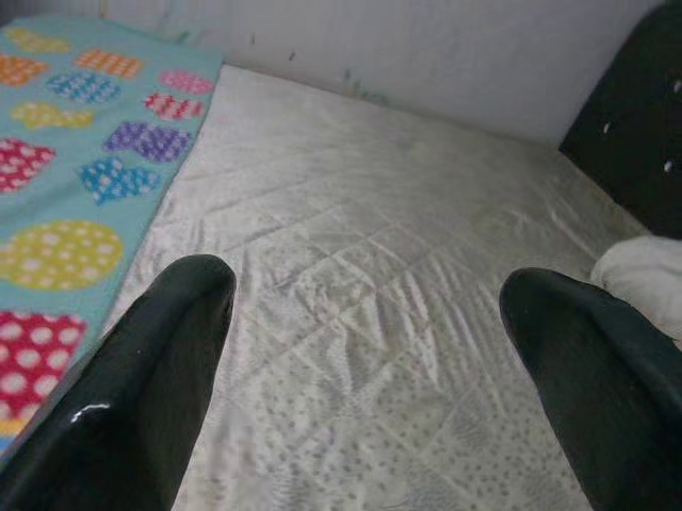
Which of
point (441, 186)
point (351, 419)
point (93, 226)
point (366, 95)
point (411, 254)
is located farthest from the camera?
point (366, 95)

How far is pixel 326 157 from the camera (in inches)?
40.12

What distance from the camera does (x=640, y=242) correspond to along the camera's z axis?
89.4 cm

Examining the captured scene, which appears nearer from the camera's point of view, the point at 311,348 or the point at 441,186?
the point at 311,348

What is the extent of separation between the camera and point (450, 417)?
537mm

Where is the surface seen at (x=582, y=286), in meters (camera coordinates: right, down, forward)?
(0.047, 0.006, 0.085)

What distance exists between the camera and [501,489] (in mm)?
481

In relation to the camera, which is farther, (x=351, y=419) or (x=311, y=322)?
(x=311, y=322)

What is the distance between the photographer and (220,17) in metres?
1.261

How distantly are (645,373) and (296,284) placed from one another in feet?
1.955

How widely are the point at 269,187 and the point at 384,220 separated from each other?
23.4 centimetres

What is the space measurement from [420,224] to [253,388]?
1.718 feet

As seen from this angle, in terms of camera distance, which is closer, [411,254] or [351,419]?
[351,419]

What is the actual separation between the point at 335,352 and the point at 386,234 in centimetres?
32.2

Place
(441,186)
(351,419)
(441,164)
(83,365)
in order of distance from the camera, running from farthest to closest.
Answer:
(441,164) > (441,186) > (351,419) > (83,365)

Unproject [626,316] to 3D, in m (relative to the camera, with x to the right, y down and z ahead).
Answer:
(0.048, 0.011, 0.073)

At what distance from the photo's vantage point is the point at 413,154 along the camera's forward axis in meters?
1.185

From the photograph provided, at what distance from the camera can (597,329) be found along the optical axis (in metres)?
0.072

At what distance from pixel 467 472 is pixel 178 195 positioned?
1.961 ft

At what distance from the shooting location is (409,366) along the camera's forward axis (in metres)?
0.585

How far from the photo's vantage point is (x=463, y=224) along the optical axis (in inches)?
37.43

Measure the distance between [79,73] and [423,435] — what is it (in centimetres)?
101.7

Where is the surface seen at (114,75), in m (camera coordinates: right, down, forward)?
(-0.531, -0.417, 1.002)
